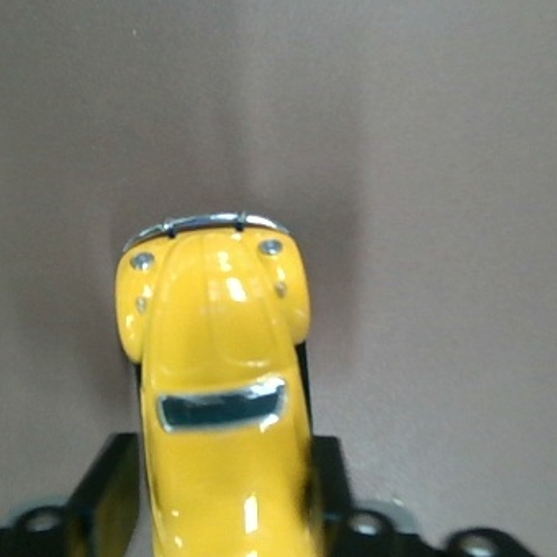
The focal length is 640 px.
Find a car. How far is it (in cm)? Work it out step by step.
Location: (223, 418)
Opposite edges: (141, 426), (311, 413)
Size in the image = sqrt((311 - 141)**2 + (426 - 413)**2) = 170 px
Real size ~ 3.9 cm
Distance from the camera = focal length * real size / size in the image = 640 * 3.9 / 170 = 14.7 cm
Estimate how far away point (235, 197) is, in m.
0.161
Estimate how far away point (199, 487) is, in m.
0.140
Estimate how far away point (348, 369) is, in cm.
17.0
